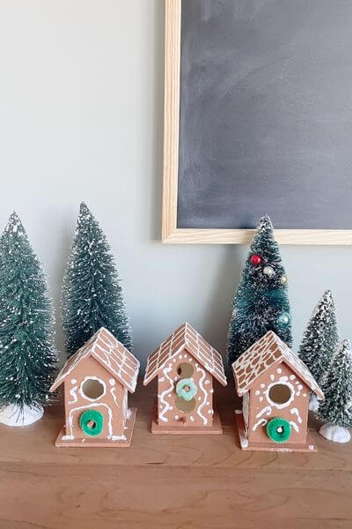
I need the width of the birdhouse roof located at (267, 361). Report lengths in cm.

8.4

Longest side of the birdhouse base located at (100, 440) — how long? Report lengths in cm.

8.8

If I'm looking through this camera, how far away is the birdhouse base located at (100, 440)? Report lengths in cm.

81.2

